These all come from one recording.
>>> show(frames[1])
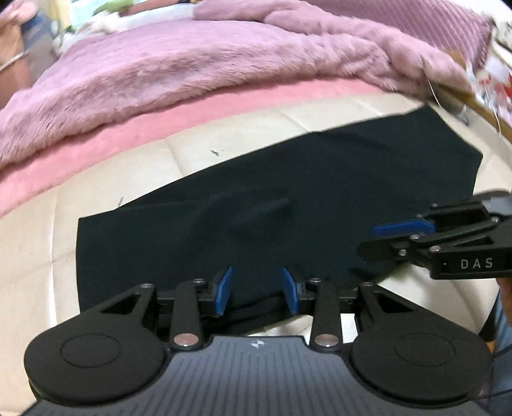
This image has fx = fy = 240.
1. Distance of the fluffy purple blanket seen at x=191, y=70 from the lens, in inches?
14.5 inches
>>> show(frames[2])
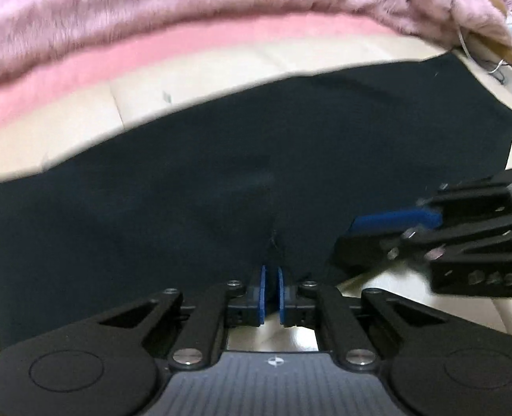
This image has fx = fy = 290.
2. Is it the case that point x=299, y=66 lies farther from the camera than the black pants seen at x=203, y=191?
Yes
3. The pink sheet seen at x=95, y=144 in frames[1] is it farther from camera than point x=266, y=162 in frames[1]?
Yes
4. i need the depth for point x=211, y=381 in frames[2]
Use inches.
2.1 inches
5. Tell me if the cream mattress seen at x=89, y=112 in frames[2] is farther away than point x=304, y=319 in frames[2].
Yes
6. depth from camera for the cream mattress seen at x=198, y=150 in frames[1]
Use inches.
11.9 inches
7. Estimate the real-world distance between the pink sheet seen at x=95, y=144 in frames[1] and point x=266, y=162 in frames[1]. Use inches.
11.3 inches
